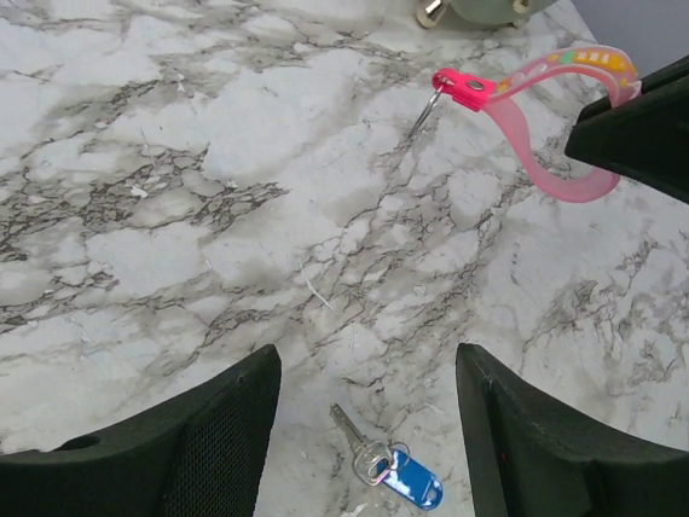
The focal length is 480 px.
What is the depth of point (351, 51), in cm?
40.4
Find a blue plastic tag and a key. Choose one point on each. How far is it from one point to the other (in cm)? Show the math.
Blue plastic tag: pixel (409, 480), depth ≈ 28.9 cm
Key: pixel (371, 464), depth ≈ 28.3 cm
Difference across the image ≈ 2.6 cm
Depth difference = 28.9 − 28.3 = 0.6 cm
Distance = √(difference across the image² + depth difference²) = √(2.6² + 0.6²) = 2.7 cm
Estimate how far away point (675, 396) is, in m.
0.456
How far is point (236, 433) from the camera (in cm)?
10.2
